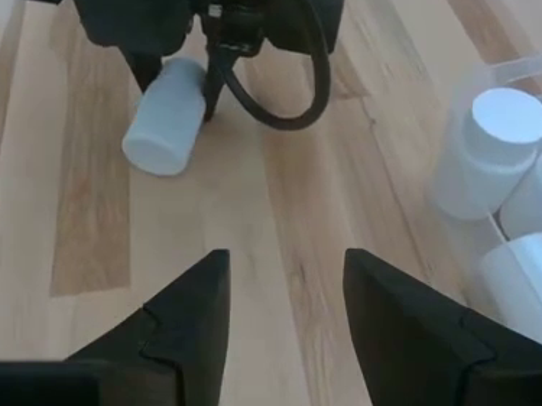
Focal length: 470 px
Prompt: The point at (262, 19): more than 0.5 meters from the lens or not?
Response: no

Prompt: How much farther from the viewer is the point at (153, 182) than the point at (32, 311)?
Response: 0.043 meters

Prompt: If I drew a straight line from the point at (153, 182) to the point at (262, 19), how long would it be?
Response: 0.122 meters

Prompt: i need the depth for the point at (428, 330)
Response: 0.069 meters

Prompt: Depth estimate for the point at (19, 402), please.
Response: 0.035 meters

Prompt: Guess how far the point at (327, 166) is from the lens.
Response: 0.304 meters

